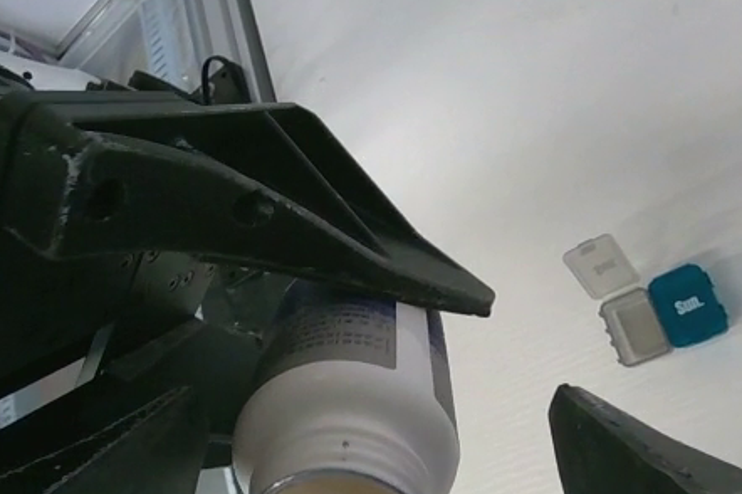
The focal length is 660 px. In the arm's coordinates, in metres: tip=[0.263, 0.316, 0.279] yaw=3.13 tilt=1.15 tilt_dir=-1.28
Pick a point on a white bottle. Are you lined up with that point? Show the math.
White bottle: pixel (344, 434)
Spot straight below the gripper: (378, 399)
Gap right in the image: about 0.008 m (measured parallel to the ground, though from here the point appears left of the landing spot)
Gap up in the image: about -0.008 m
Image right, in the arm's axes = (cos(yaw), sin(yaw)) = (cos(3.13), sin(3.13)) = (-1.000, 0.012)
Image up, in the arm's axes = (-sin(yaw), cos(yaw)) = (-0.012, -1.000)
Move = gap right * image right + gap up * image up = 0.008 * (-1.000, 0.012) + (-0.008) * (-0.012, -1.000) = (-0.008, 0.008) m
Target = tip + move = (0.263, 0.316) + (-0.008, 0.008) = (0.255, 0.324) m
Distance to move = sqrt((-0.008)^2 + 0.008^2) = 0.011 m
Lined up (within 0.02 m)? 0.011 < 0.02, so yes
